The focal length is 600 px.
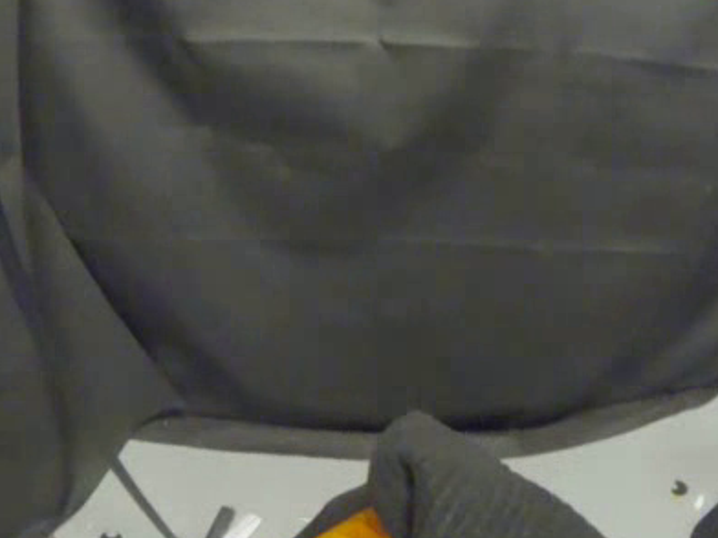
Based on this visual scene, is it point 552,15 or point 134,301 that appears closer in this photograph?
point 552,15

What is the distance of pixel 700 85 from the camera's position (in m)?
0.65

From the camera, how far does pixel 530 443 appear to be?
1149mm

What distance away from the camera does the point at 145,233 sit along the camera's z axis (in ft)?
2.87

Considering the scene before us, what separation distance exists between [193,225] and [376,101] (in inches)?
13.82

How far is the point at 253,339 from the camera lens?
3.297ft

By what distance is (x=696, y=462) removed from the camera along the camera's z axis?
107.8 centimetres

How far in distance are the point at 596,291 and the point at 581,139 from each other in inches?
12.07

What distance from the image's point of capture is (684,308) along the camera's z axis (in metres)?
0.89

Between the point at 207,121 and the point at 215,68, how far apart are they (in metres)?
0.09

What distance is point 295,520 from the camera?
1.05 meters

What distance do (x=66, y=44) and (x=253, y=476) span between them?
96.2 centimetres

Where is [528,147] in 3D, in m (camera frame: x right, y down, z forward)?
(0.229, -0.186, 0.752)

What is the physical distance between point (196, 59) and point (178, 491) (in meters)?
0.94

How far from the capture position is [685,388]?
1.01 m

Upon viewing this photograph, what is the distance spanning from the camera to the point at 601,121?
2.343ft

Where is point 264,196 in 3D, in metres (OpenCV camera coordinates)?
(-0.137, -0.115, 0.828)

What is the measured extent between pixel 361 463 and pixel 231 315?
0.47 m

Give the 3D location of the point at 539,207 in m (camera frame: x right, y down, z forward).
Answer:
(0.260, -0.098, 0.809)

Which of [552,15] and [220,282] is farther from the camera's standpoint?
[220,282]
